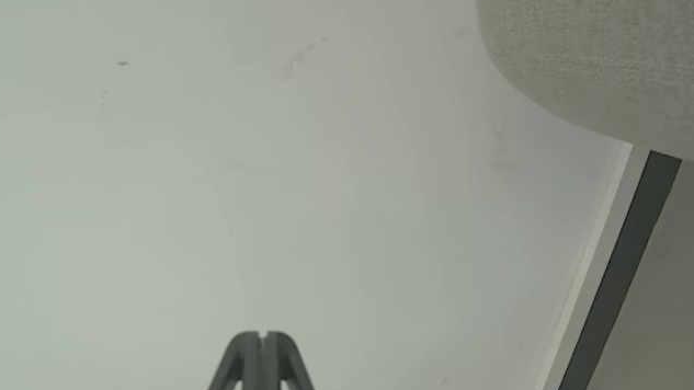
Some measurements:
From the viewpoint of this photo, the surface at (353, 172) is 58.0 centimeters away.
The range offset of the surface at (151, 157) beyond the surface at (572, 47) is 22.7 centimeters.
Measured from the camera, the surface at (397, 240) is 60.7 centimeters away.
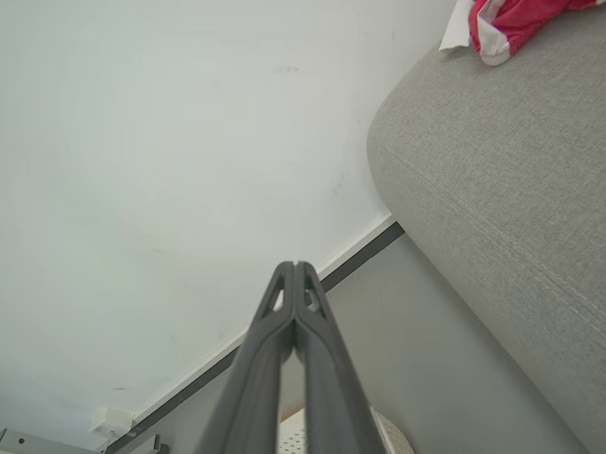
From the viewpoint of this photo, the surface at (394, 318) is 60.6 centimeters away.
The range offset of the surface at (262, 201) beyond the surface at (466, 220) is 38.7 centimeters.
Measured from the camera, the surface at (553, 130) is 20.0 centimeters away.
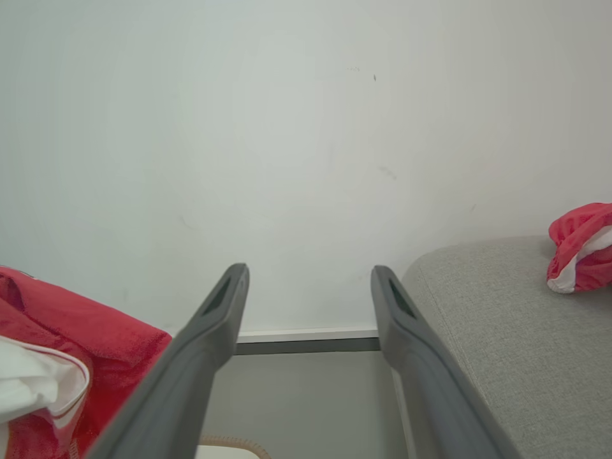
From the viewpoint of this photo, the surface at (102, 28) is 54.8 centimeters away.
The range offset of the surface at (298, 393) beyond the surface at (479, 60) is 15.1 centimeters.
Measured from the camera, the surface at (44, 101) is 60.3 centimeters away.
